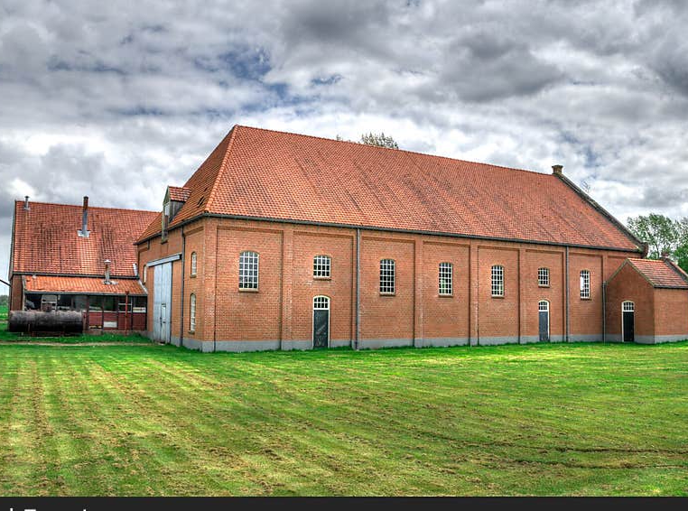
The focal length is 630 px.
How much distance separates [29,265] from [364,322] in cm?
2242

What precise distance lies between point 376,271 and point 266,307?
232 inches

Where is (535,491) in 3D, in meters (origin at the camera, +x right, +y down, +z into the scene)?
(2.18, 2.69, 7.16)

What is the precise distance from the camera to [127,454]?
8647mm

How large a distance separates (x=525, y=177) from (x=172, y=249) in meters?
23.6

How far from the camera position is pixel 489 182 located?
39.0m

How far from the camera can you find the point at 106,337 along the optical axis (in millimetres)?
34244

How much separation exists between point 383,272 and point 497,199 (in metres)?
11.2

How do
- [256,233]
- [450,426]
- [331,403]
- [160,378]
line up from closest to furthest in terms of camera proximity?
[450,426]
[331,403]
[160,378]
[256,233]

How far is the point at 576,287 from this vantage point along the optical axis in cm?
3783

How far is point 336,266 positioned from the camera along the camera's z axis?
2910 cm

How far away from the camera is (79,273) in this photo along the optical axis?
1555 inches

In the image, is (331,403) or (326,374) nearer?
(331,403)

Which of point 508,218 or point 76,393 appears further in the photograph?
point 508,218

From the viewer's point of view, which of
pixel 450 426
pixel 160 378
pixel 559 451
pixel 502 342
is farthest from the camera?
pixel 502 342

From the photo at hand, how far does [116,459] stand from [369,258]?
878 inches

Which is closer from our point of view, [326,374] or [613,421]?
[613,421]

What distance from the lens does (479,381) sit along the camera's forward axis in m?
17.7

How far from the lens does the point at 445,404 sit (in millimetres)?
13483

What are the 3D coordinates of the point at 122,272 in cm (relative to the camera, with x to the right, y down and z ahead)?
(-1424, 107, 4057)

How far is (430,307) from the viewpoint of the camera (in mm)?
31602

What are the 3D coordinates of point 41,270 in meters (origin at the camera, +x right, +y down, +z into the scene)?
(-18.60, 0.92, 38.88)

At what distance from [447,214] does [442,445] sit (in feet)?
81.9
